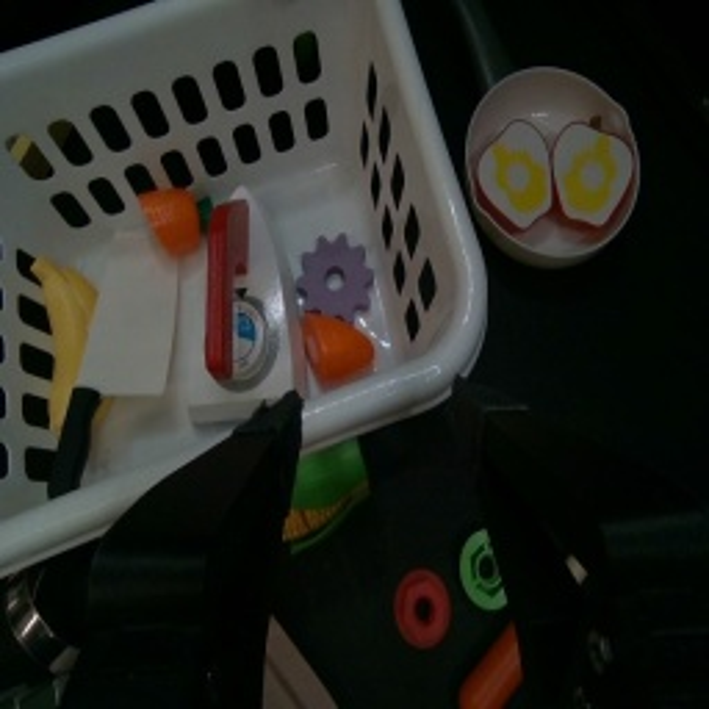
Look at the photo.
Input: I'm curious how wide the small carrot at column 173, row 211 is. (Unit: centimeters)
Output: Best guess: 3.2 centimeters.
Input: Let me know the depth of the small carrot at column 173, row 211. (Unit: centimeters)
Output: Around 29.4 centimeters.
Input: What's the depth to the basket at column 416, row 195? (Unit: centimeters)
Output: Estimated at 22.3 centimeters.
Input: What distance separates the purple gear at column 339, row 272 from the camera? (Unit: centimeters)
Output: Somewhere near 30.7 centimeters.
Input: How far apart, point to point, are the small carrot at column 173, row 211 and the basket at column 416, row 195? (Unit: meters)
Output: roughly 0.171 meters
